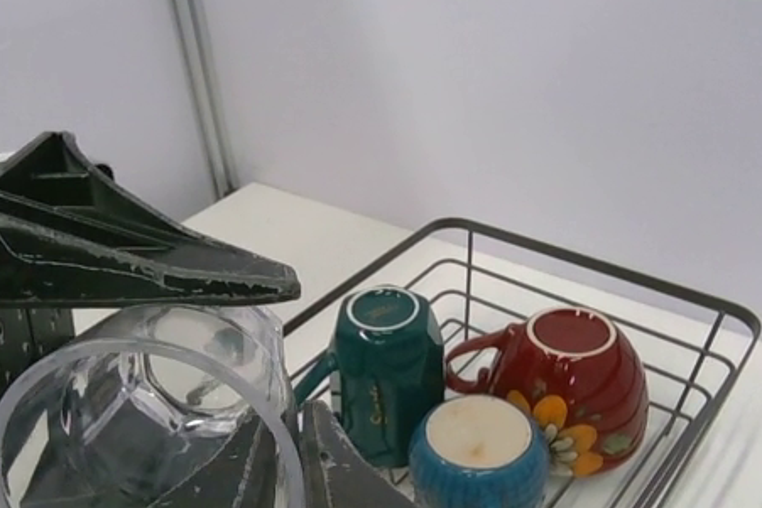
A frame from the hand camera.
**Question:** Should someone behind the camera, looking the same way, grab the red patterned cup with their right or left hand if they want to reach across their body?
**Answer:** Left.

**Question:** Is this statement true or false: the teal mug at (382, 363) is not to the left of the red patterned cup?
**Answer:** False.

